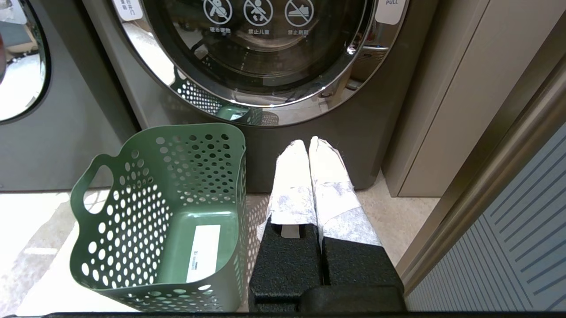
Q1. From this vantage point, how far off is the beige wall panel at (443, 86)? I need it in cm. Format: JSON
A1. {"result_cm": 61.6}

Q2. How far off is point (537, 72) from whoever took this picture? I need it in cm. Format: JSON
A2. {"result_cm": 26.9}

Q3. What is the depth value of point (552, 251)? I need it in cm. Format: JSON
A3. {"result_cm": 27.2}

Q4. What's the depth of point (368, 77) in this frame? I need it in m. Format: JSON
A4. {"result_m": 0.600}

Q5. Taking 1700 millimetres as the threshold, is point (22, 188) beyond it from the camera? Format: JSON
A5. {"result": false}

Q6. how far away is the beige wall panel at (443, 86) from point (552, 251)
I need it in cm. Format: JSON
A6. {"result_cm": 43.0}

